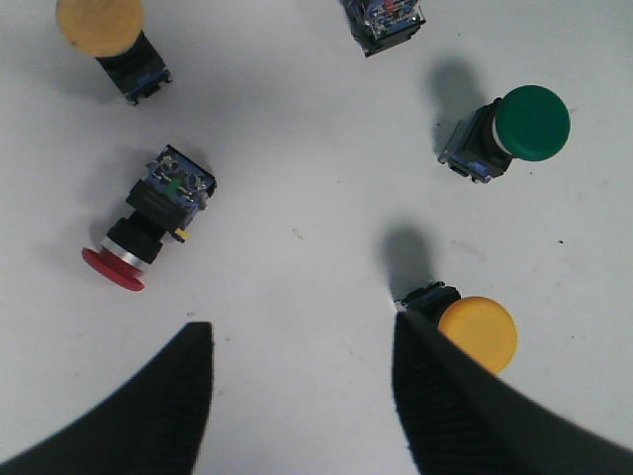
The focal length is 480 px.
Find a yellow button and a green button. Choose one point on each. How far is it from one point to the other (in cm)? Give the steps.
Yellow button: pixel (476, 322), depth ~ 23.3 cm
Green button: pixel (532, 126), depth ~ 24.2 cm
Gap across the image ~ 10.0 cm
Depth gap = 24.2 - 23.3 = 0.9 cm
Distance = sqrt(gap across the image**2 + depth gap**2) = sqrt(10.0**2 + 0.9**2) = 10.0 cm
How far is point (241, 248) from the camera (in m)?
0.296
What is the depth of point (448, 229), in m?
0.312
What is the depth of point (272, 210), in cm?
30.0
